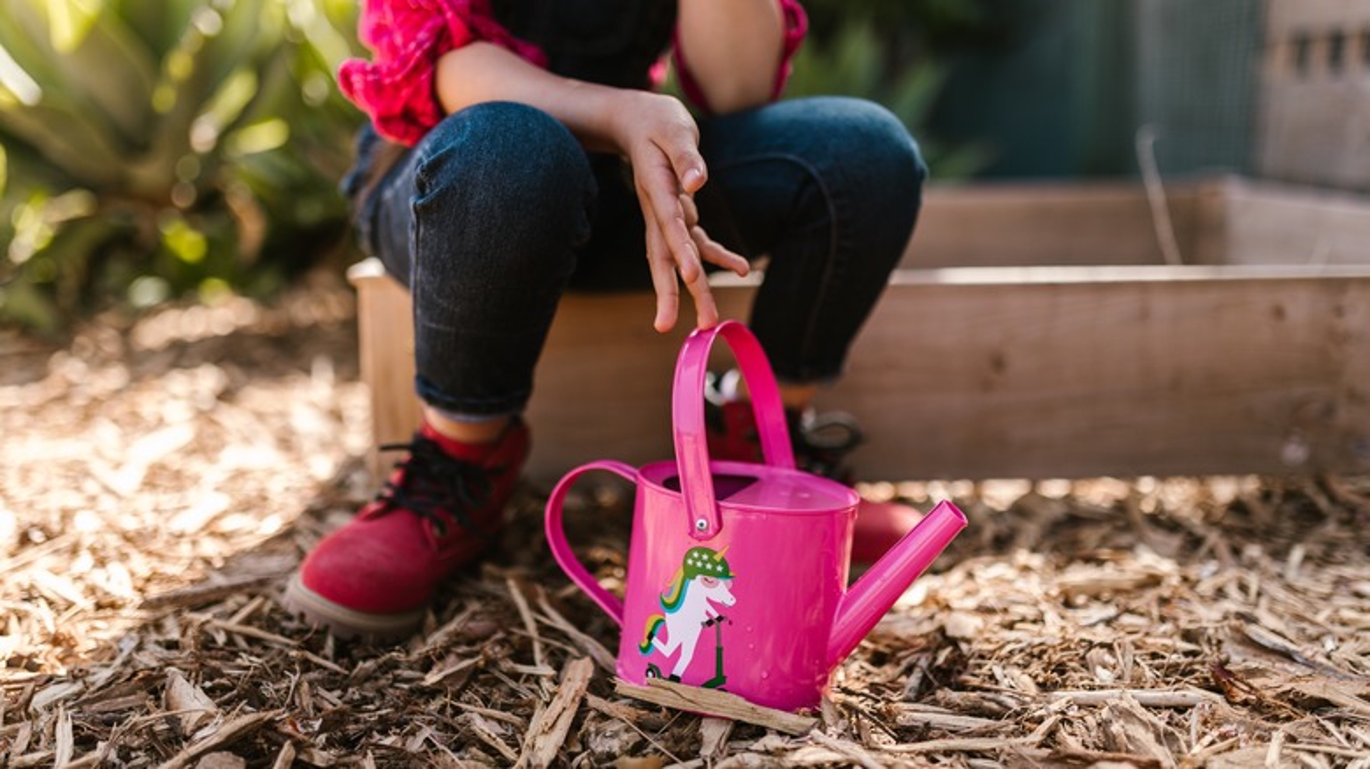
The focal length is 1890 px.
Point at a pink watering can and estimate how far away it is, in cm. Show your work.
Pixel: (743, 553)
Opposite edges: (677, 364), (828, 680)
Apparent size = √((828 − 677)² + (680 − 364)²) = 350 px
Actual size ≈ 18.0 cm
Depth = focal length × actual size / apparent size = 1890 × 18.0 / 350 = 97.2 cm
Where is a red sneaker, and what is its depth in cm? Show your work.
Pixel: (410, 536)
Opposite edges: (315, 622), (526, 427)
Apparent size = √((526 − 315)² + (622 − 427)²) = 287 px
Actual size ≈ 17.1 cm
Depth = focal length × actual size / apparent size = 1890 × 17.1 / 287 = 112.6 cm
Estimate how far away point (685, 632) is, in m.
0.976
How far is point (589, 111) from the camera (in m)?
1.060
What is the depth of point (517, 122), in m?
1.044
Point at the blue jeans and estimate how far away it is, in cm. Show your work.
Pixel: (589, 236)
Opposite edges: (373, 251), (915, 204)
Apparent size = √((915 − 373)² + (251 − 204)²) = 544 px
Actual size ≈ 33.0 cm
Depth = focal length × actual size / apparent size = 1890 × 33.0 / 544 = 114.7 cm
